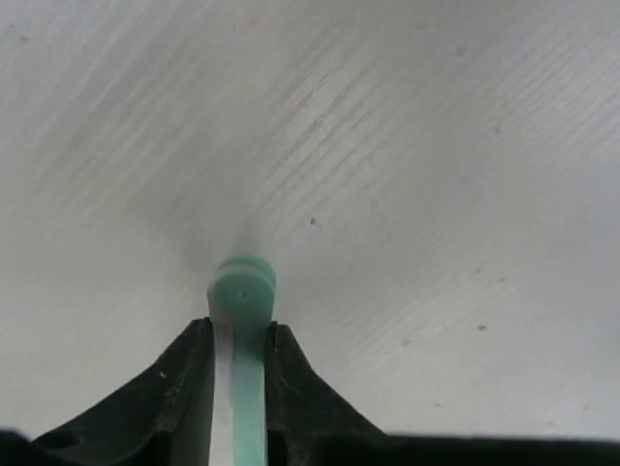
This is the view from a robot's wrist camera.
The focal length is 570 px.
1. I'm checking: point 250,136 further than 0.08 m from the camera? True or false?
True.
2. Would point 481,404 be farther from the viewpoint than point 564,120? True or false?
True.
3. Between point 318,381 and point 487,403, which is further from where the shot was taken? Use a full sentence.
Given point 487,403 and point 318,381, the farther one from the lens is point 487,403.
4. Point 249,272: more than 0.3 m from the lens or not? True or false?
False.
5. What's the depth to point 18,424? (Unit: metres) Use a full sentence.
Point 18,424 sits 0.173 m from the camera.
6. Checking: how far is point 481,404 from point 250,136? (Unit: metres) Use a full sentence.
Point 481,404 and point 250,136 sit about 0.142 m from each other.
